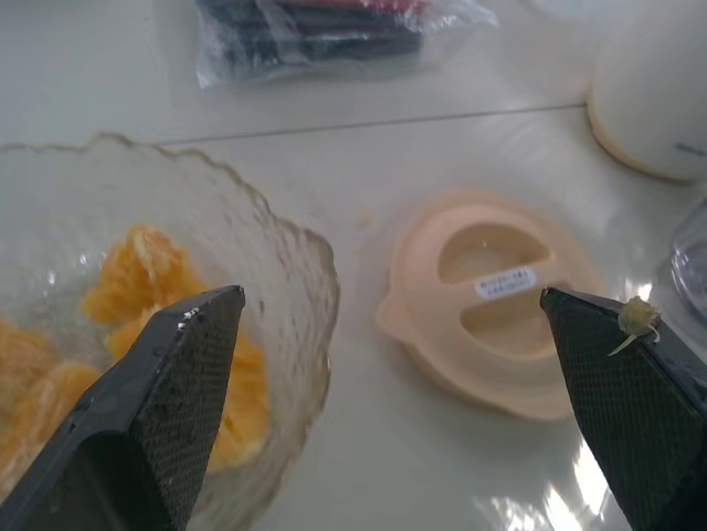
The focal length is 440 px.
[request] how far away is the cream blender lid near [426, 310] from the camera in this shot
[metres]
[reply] 0.223 metres
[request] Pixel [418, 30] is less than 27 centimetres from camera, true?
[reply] nope
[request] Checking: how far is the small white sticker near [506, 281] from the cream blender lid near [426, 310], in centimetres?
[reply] 4.7 centimetres
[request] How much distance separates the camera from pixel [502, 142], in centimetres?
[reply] 33.4 centimetres
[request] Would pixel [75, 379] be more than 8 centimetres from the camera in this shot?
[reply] yep
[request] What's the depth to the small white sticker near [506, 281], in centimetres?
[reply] 23.2 centimetres
